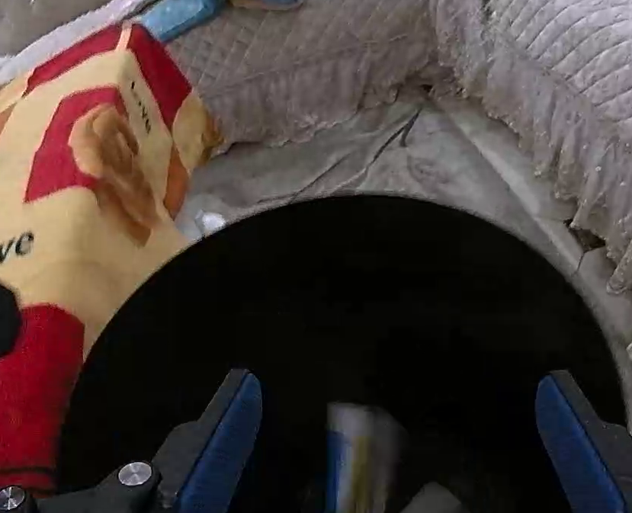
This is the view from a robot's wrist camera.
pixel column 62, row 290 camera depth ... 204 millimetres
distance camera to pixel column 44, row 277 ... 207 millimetres
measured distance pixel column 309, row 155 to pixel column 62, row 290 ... 907 millimetres
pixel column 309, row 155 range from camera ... 1070 millimetres
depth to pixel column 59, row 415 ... 164 millimetres
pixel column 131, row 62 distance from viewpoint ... 427 millimetres
